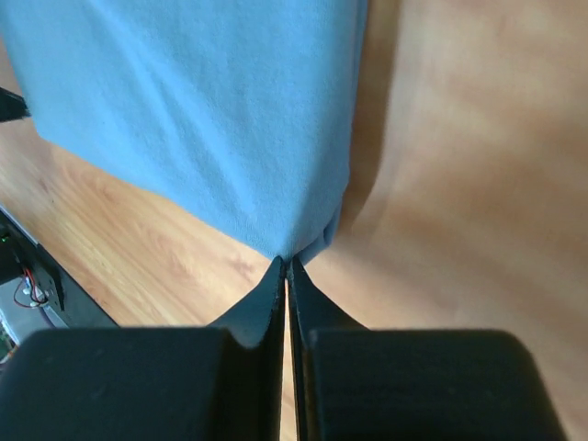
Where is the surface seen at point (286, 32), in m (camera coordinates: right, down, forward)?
(-0.001, -0.064, 0.121)

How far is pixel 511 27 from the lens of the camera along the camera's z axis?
92 millimetres

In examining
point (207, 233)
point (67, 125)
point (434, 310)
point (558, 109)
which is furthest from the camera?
point (67, 125)

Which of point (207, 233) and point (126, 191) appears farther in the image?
point (126, 191)

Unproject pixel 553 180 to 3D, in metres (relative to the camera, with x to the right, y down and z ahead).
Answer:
(0.074, -0.011, 0.099)

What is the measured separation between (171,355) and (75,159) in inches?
11.66

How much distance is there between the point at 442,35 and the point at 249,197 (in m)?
0.096

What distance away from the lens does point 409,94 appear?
113mm

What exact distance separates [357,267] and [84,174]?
0.236m

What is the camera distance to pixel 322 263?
16.4 centimetres

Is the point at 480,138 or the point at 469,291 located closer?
the point at 480,138

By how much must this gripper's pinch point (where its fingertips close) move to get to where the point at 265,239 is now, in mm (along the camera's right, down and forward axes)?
(-10, -11, 13)

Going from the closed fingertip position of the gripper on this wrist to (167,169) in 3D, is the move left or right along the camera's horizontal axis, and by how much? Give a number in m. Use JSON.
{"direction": "left", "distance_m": 0.064}

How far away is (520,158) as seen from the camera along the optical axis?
0.102m

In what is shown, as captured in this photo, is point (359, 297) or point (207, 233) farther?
point (207, 233)

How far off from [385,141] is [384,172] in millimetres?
11

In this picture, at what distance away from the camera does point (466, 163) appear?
111 millimetres

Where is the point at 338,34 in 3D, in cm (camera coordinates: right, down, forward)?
(1.5, -5.8, 11.2)

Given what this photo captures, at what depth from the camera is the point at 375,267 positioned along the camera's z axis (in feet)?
0.483

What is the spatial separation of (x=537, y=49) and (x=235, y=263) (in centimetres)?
16.3

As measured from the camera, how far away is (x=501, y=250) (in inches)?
4.52

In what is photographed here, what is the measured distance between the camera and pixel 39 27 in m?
0.217

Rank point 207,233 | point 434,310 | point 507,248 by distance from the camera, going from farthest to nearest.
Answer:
point 207,233 → point 434,310 → point 507,248

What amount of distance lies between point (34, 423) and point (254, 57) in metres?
0.129

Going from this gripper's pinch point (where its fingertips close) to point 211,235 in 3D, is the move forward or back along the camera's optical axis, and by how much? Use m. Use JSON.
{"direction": "forward", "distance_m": 0.058}

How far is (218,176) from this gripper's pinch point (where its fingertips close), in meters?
0.055

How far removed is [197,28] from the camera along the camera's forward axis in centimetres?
14.3
